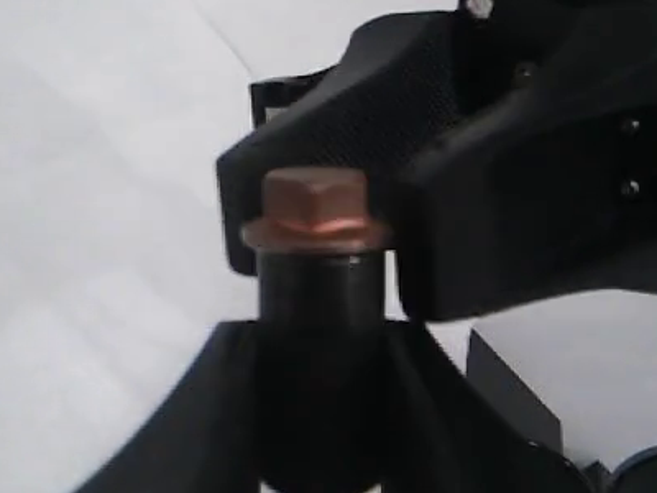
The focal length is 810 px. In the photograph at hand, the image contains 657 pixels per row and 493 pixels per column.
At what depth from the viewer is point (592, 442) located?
701 mm

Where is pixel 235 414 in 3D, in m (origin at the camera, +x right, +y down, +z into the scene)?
(-0.010, 0.018, 0.092)

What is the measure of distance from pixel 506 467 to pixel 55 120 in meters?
0.420

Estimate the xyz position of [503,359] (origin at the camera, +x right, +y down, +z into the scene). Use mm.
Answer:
(148, 94, 708)

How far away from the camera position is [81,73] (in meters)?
0.502

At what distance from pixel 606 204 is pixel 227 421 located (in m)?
0.096

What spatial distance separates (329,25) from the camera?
0.640 m

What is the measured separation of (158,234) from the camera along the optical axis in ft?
1.499

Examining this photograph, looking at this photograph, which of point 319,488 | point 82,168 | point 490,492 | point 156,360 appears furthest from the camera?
point 82,168

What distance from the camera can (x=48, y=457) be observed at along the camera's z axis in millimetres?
322

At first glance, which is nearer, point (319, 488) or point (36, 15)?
point (319, 488)

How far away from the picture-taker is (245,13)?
2.167 ft

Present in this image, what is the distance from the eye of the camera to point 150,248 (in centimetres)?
44.4

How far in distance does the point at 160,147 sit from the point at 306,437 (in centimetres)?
43.0

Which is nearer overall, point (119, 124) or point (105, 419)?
point (105, 419)

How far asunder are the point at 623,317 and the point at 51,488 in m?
0.486

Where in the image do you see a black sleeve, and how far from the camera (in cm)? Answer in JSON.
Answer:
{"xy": [314, 375], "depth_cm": 10.5}

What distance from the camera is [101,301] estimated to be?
39.2 cm

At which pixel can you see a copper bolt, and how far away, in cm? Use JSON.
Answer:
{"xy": [314, 212], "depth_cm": 10.4}
